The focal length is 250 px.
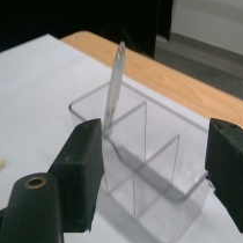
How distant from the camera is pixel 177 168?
0.807ft

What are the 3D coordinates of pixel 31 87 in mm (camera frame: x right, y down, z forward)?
(-150, -57, 430)

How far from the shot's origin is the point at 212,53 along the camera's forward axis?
65.97 inches

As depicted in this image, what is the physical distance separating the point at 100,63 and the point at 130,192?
1.025ft

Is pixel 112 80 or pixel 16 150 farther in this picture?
pixel 16 150

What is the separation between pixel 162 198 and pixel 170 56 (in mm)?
1644

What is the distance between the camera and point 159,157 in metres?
0.24

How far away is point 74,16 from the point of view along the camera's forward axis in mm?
1228

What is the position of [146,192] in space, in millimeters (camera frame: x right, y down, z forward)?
(20, 55, 194)

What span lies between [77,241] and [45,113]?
0.20 metres

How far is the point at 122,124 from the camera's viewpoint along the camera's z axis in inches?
9.06

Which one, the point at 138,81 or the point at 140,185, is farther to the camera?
the point at 138,81

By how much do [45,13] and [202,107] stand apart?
0.93 m

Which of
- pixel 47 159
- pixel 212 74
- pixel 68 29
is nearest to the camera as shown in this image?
pixel 47 159

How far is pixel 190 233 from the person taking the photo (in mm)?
237

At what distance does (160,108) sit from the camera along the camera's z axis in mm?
224

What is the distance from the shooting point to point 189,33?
174.7cm
